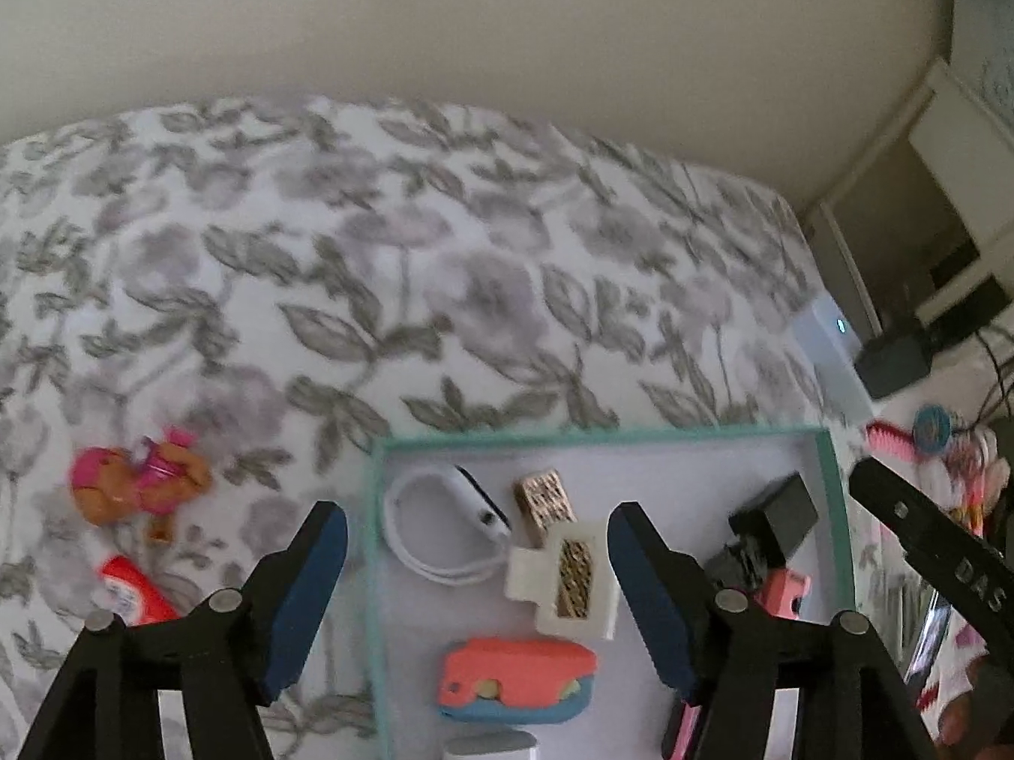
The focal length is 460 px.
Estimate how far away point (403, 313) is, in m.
0.258
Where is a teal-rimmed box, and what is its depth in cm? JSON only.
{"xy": [373, 593], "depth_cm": 17.3}
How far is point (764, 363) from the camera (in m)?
0.296
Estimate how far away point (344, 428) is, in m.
0.227
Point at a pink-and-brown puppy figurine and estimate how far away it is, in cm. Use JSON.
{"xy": [136, 480], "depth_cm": 17.4}
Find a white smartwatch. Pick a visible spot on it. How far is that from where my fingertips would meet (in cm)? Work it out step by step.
Where the fingertips would meet: at (473, 510), depth ≈ 13.1 cm
White smartwatch: at (447, 532), depth ≈ 21.3 cm
Ahead = object depth − fingertip depth = 21.3 − 13.1 = 8.2 cm
Right of the fingertips ≈ -1.3 cm
Down from the fingertips ≈ 3.3 cm
Total distance = √(ahead² + right² + down²) = √(8.2² + (-1.3)² + 3.3²) = 8.9 cm
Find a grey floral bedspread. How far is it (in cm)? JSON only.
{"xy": [402, 266], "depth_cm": 25.8}
